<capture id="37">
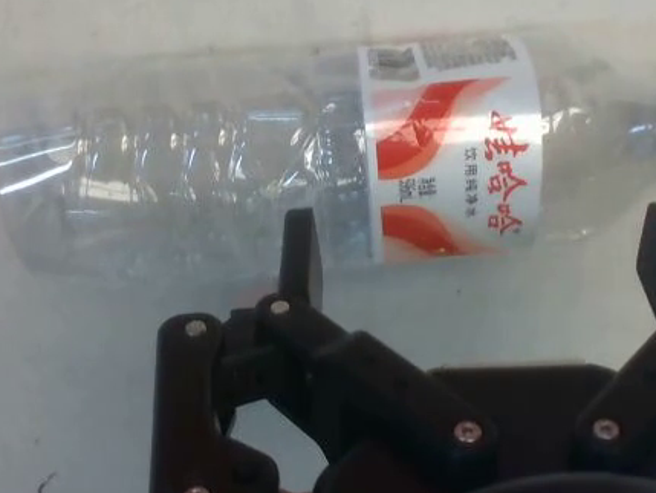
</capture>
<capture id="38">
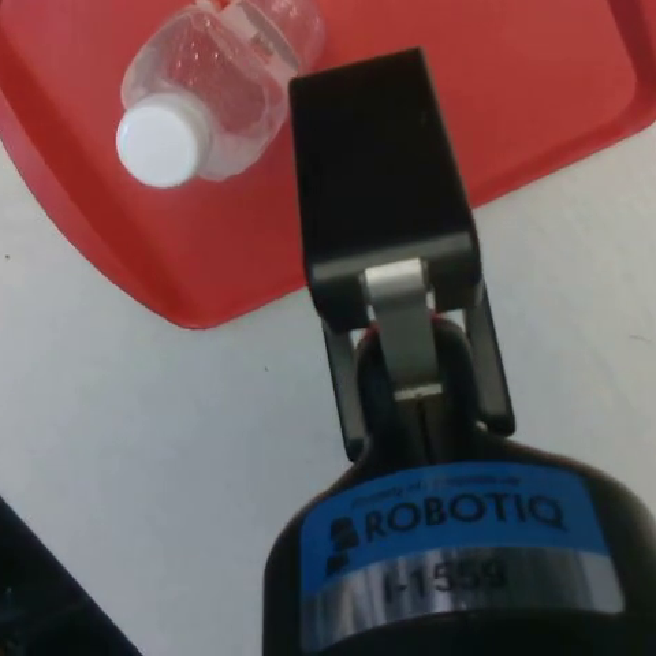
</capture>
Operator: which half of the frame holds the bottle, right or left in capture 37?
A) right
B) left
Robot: A
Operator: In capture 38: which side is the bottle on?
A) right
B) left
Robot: B
